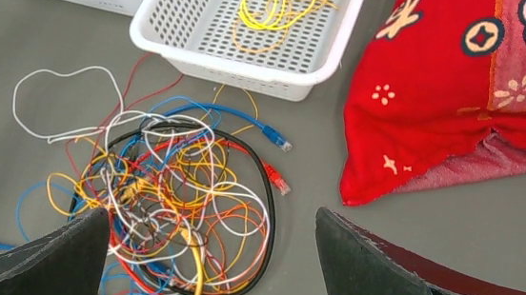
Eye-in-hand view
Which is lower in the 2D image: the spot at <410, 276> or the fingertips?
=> In the 2D image, the spot at <410, 276> appears lower than the fingertips.
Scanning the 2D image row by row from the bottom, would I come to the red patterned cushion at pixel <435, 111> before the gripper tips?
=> No.
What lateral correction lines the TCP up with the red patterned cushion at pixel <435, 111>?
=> Looks like 24.4 cm to the right.
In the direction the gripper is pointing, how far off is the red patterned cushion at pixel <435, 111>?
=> Around 23.1 cm forward.
